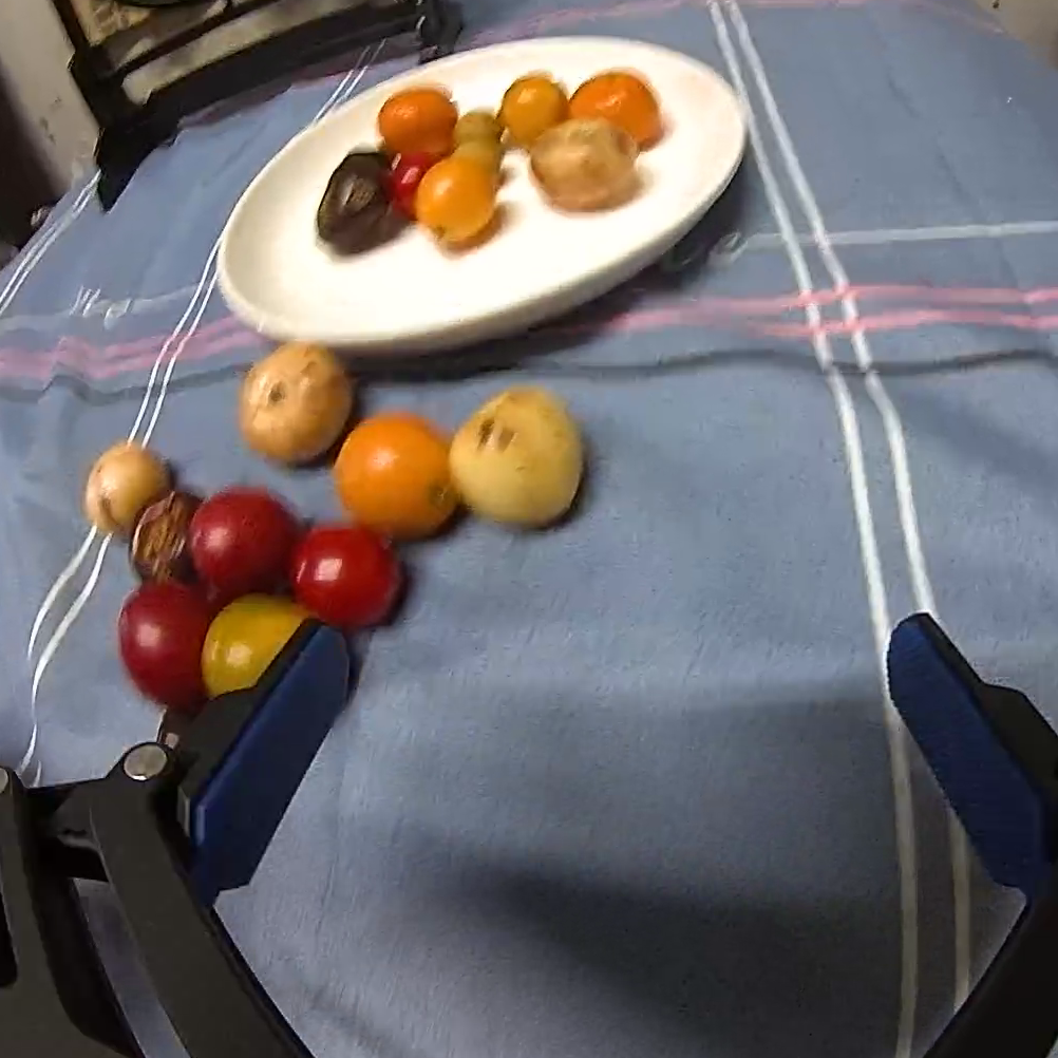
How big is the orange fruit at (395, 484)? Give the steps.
Actual size ≈ 3.7 cm
Endpoints: (382, 414), (405, 537)
Size in the image = √((405 - 382)² + (537 - 414)²) = 125 px
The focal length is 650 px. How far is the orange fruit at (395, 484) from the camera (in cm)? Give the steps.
Depth = focal length × actual size / size in the image = 650 × 3.7 / 125 = 19.2 cm
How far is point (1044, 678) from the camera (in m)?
0.137
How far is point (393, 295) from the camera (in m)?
0.259
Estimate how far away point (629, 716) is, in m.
0.154
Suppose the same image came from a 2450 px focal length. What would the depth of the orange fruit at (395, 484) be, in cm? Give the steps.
Depth = focal length × actual size / size in the image = 2450 × 3.7 / 125 = 72.5 cm
